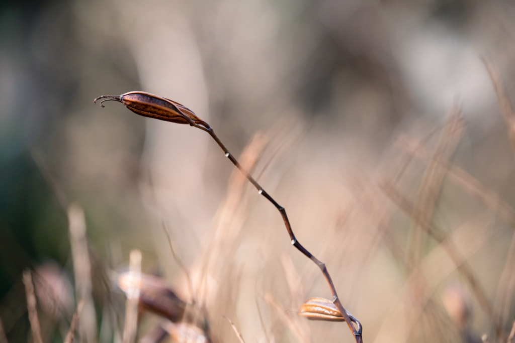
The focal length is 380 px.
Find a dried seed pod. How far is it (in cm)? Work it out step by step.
Pixel: (156, 108)
Endpoints: (98, 97), (208, 125)
Apparent size = √((208 − 98)² + (125 − 97)²) = 114 px
Actual size ≈ 4.0 cm
Depth = focal length × actual size ÷ apparent size = 380 × 4.0 ÷ 114 = 13.3 cm
